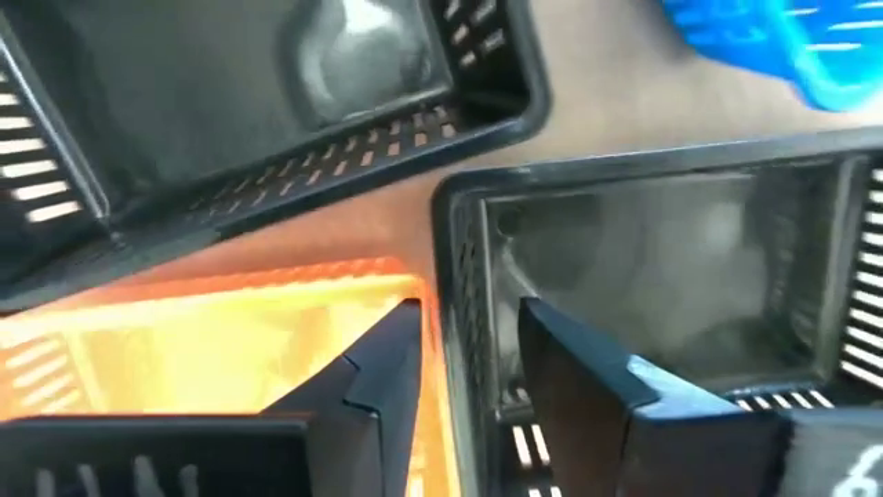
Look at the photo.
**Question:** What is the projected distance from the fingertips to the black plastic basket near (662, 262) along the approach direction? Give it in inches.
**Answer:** 2.2 in

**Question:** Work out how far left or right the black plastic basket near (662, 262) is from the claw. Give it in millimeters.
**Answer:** 71 mm right

